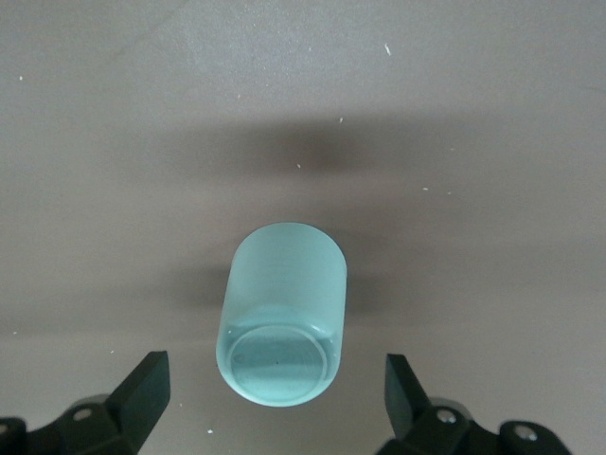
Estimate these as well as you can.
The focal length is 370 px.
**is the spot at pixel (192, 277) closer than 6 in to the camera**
nope

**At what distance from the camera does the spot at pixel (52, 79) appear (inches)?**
7.8 in

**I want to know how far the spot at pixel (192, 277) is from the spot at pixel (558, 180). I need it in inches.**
9.2 in

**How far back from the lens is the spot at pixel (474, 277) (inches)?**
9.4 in

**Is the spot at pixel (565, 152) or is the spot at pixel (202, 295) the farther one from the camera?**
the spot at pixel (202, 295)

